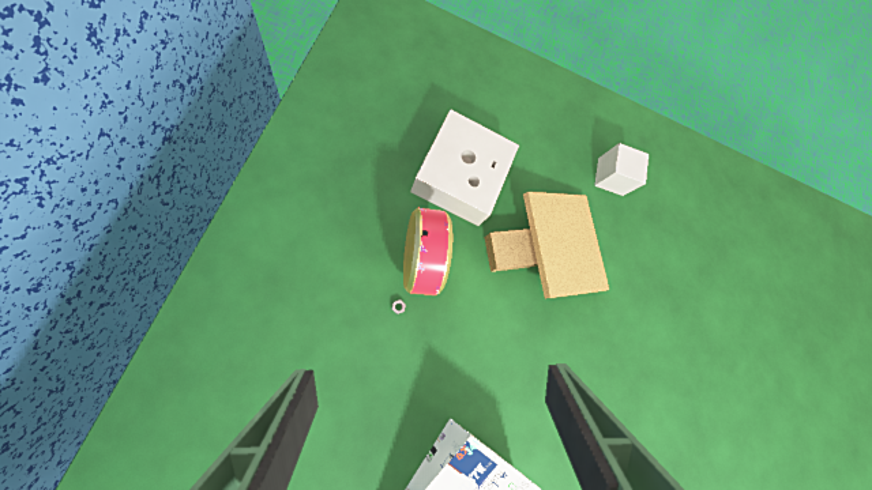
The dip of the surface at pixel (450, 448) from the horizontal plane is 89°.
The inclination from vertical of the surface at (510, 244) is 90°.
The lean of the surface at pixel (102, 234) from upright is 0°.
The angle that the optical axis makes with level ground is 72°.
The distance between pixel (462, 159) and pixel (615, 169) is 7 inches.
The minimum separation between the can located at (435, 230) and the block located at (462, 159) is 1 inch.
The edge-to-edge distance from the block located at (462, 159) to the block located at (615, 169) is 5 inches.
